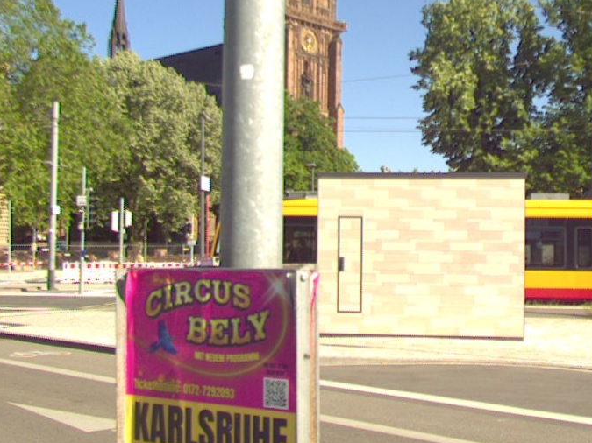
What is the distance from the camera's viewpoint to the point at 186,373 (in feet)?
38.6

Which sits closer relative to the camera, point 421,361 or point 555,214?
point 421,361

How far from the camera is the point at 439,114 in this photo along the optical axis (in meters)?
53.3

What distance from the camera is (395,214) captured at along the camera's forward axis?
15.3 meters

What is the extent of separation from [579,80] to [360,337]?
39770 mm

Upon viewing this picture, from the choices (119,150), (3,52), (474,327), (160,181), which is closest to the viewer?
(474,327)

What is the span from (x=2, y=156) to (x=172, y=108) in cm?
1469

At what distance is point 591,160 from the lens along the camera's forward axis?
5151 centimetres

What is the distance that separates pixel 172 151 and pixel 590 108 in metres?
32.5

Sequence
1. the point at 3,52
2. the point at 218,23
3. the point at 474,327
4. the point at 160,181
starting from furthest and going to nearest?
the point at 160,181
the point at 3,52
the point at 474,327
the point at 218,23

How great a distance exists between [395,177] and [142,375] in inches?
231

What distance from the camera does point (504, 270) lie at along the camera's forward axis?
1484 cm

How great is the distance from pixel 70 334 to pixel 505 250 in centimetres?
823

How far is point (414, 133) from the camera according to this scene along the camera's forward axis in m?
56.4

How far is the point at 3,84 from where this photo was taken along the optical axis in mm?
61077

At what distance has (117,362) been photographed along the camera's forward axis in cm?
1340

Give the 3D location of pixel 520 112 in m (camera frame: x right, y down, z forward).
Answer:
(13.63, -6.41, 51.72)

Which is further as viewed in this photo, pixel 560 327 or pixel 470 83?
pixel 470 83

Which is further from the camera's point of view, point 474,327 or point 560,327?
point 560,327

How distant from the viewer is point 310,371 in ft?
38.4

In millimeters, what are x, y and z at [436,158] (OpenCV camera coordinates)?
(9266, -4075, 56721)

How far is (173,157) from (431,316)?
53.2 m

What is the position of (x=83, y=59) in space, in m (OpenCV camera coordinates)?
(-13.26, -10.00, 57.78)
